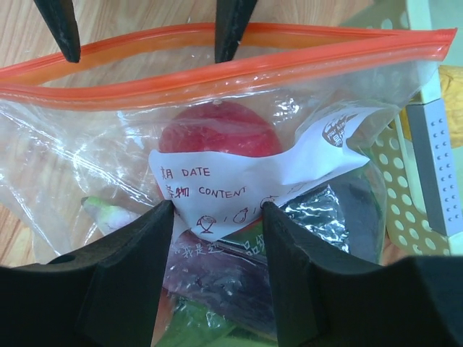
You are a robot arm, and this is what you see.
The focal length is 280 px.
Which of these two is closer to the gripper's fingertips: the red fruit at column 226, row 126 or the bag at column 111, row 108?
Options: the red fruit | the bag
the red fruit
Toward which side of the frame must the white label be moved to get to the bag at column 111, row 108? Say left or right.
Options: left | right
left
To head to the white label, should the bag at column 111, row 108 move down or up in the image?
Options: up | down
down
